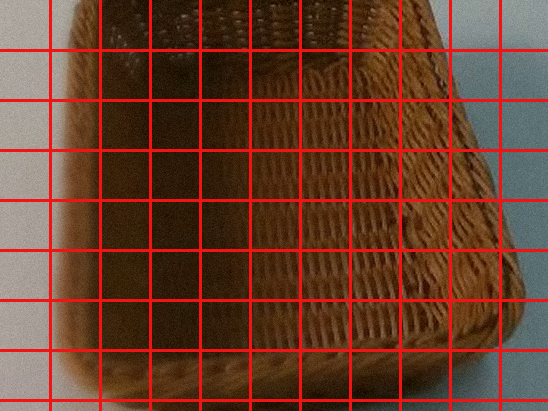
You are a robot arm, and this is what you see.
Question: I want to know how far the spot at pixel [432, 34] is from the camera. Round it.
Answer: 52 cm

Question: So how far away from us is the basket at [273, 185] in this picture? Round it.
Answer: 53 cm

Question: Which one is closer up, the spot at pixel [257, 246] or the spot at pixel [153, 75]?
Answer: the spot at pixel [257, 246]

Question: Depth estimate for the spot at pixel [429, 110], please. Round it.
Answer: 49 cm

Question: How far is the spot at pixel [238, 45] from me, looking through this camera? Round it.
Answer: 59 cm

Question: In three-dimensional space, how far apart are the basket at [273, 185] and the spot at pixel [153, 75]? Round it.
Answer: 12 cm

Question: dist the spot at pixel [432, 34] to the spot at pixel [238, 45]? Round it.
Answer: 13 cm

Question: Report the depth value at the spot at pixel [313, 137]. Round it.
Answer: 56 cm

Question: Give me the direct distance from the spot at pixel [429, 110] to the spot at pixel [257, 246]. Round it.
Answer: 11 cm

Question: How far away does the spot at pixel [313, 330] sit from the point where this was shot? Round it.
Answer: 46 cm

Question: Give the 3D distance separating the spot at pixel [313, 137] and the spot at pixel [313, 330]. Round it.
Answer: 14 cm

